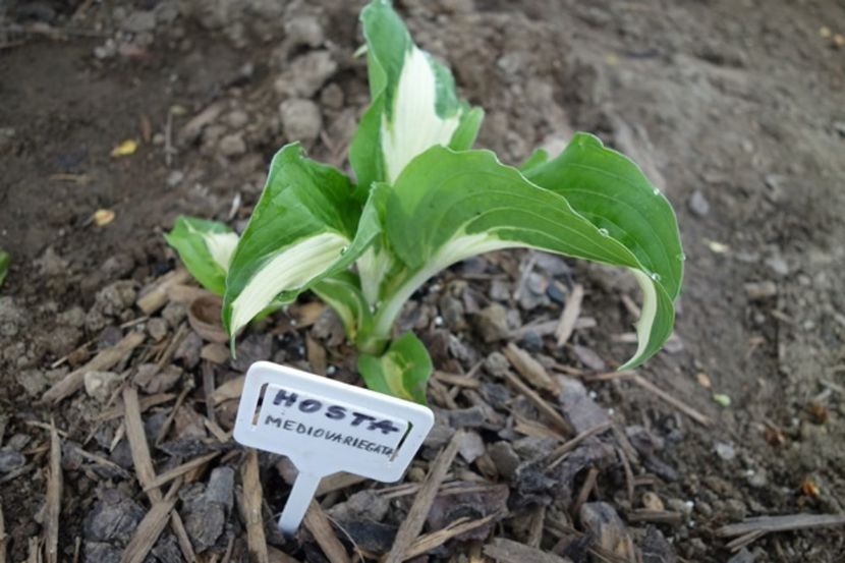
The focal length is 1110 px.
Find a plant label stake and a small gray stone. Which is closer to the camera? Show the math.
Plant label stake: pixel (326, 429), depth ≈ 35.3 cm
Small gray stone: pixel (306, 74), depth ≈ 57.1 cm
Compare the depths: 35.3 < 57.1
Closer to the camera: plant label stake
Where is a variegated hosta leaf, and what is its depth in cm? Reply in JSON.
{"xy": [528, 218], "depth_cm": 37.7}
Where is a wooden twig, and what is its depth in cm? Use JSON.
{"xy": [148, 466], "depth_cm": 41.5}
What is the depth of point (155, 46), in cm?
59.2
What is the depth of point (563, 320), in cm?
50.9
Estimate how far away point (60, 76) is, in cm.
56.3
